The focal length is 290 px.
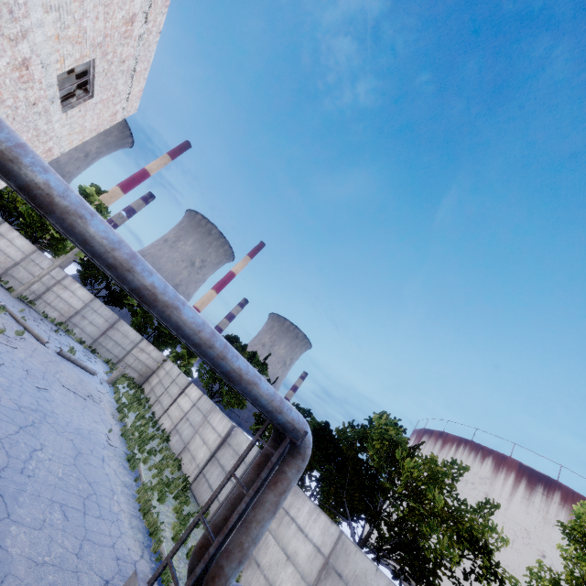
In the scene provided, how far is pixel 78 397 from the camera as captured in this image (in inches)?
587

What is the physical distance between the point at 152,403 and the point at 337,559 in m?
21.2

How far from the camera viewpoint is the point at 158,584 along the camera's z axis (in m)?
7.77

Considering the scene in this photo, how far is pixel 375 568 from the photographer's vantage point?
8.66 meters

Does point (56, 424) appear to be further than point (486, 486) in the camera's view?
No

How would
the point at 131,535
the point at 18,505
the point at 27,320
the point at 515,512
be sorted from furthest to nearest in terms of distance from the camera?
the point at 515,512
the point at 27,320
the point at 131,535
the point at 18,505

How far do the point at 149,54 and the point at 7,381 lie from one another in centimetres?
1381

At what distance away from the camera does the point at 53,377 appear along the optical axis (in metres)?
14.8

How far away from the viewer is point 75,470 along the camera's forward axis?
9.40 meters

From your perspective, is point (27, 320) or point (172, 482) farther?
point (27, 320)

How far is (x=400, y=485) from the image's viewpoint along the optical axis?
12141 mm

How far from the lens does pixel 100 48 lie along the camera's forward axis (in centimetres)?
927

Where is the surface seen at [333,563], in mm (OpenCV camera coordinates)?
(1302, 8643, 9359)

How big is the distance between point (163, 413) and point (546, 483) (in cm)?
7063

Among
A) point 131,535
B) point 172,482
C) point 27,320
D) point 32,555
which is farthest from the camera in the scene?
point 27,320

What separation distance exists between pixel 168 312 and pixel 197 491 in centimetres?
1410

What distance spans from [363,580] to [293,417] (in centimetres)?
602

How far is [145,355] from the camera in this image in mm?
29953

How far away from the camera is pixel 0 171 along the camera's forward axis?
412 cm

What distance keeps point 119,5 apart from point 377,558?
2013 cm

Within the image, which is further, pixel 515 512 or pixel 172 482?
pixel 515 512

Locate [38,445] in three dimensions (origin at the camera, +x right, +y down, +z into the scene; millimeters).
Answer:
(-7886, 4732, 9094)

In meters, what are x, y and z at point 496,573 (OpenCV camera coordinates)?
(7.07, 9.74, 10.17)
